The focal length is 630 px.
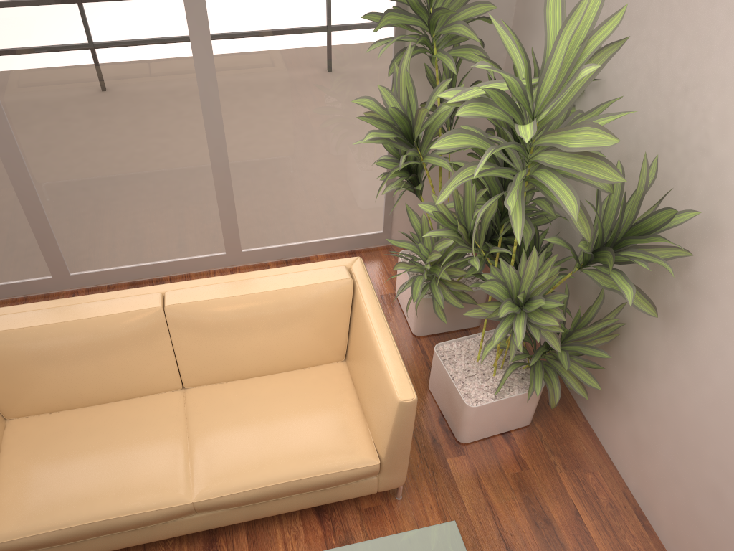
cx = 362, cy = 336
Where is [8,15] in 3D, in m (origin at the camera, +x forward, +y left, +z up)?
(2.76, 1.54, 1.40)

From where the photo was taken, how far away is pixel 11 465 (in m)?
2.55

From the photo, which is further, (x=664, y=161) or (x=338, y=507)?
(x=338, y=507)

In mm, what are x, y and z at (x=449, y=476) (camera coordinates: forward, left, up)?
(3033, -415, -666)

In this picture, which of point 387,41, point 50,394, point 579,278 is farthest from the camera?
point 579,278

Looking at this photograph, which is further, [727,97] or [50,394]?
[50,394]

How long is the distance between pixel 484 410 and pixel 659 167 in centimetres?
127

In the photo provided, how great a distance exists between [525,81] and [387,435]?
4.49 feet

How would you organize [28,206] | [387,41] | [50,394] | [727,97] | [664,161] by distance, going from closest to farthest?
1. [727,97]
2. [664,161]
3. [50,394]
4. [387,41]
5. [28,206]

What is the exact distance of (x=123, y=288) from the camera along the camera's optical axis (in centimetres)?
389

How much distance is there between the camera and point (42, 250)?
3.61 meters

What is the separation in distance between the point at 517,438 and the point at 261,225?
1955mm

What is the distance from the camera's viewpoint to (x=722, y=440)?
2350 mm

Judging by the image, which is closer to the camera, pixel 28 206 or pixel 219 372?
pixel 219 372

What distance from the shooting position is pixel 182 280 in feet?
13.0

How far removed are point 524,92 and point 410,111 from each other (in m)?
0.95

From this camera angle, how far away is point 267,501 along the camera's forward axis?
261cm

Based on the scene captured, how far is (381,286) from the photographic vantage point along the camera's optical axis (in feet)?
13.0

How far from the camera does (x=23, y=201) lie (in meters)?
3.37

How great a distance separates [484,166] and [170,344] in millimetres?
1478

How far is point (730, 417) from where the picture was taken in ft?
7.52

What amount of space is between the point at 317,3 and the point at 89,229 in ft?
5.77

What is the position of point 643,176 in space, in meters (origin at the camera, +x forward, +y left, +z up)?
(2.01, -0.89, 0.51)
